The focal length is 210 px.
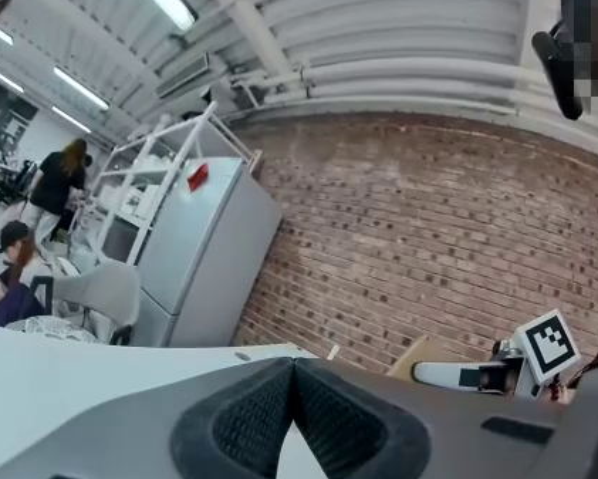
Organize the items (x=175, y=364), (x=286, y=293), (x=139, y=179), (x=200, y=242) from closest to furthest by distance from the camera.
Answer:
1. (x=175, y=364)
2. (x=200, y=242)
3. (x=286, y=293)
4. (x=139, y=179)

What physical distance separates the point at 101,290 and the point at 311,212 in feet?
4.318

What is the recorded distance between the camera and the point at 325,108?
1787 mm

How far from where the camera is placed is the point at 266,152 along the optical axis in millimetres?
1913

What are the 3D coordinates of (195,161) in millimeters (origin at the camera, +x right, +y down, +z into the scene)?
(-635, -491, 1217)

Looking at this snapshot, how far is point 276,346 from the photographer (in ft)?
3.069

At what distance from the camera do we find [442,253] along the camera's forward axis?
41.58 inches

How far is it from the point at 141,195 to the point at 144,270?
727 mm

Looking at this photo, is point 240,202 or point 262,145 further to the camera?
point 262,145

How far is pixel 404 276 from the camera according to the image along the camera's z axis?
3.618 ft

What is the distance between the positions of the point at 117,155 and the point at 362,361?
417.7cm

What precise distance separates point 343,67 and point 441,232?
49.70 inches

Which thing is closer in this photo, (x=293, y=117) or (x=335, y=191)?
(x=335, y=191)

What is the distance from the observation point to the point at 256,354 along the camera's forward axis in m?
0.731

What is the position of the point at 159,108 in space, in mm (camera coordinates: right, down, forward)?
(-2204, -2144, 2814)

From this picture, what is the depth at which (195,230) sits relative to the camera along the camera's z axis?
0.987m

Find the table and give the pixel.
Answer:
(46, 377)

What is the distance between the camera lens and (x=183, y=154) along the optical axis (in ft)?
4.133
